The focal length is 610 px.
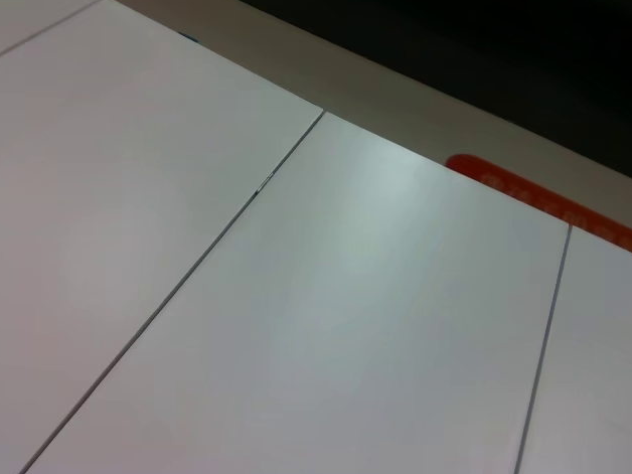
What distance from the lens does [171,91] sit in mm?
860

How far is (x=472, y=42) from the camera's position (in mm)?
2152

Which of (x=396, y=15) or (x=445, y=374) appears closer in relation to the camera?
(x=445, y=374)

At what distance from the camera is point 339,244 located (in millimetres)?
760

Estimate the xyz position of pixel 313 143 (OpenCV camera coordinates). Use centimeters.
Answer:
(-0.4, -13.3, 87.0)

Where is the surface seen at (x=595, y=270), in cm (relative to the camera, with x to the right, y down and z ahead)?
(37.9, 4.5, 84.6)

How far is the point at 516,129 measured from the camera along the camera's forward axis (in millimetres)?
2374

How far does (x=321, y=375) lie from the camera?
63.7 centimetres

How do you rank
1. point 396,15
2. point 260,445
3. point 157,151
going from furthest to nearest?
point 396,15, point 157,151, point 260,445

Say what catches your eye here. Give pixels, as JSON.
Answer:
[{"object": "orange-red band", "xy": [542, 200]}]

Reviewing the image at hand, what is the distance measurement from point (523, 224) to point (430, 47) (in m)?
1.520

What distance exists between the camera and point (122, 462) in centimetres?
53.4

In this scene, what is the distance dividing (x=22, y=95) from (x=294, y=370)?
0.496 meters

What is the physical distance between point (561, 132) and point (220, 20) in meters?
1.339

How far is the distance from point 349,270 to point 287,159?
192 mm

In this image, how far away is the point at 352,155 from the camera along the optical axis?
0.875 m

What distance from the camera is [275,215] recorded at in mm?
763
